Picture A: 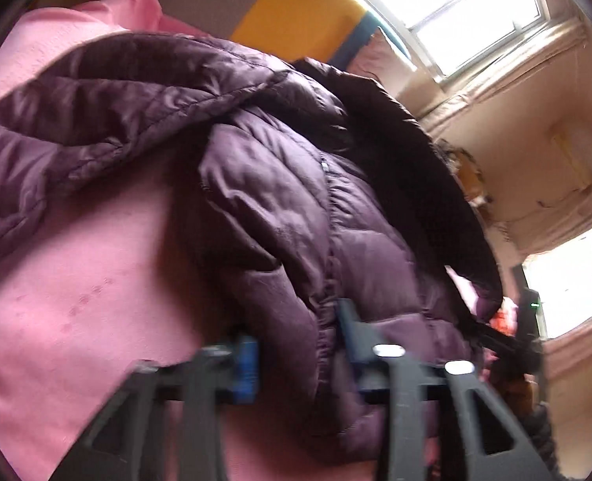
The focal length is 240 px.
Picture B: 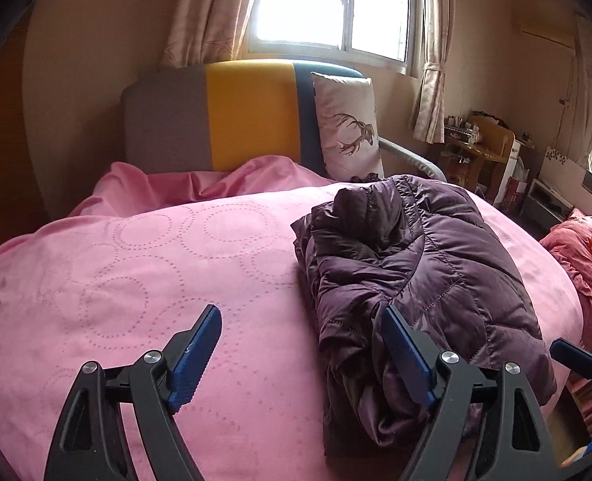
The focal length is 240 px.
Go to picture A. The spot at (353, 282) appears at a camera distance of 12 centimetres.
